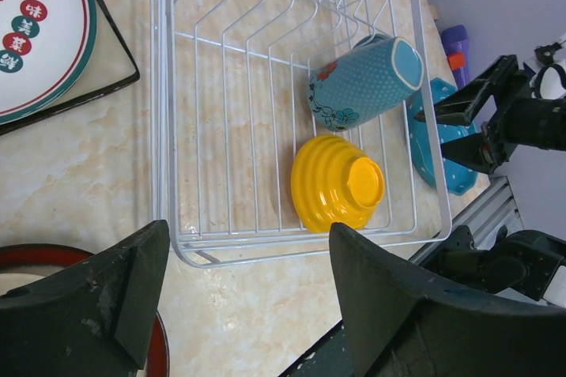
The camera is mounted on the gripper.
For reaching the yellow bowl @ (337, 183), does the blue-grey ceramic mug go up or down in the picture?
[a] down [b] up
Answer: a
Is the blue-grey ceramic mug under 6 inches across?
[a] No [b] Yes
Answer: b
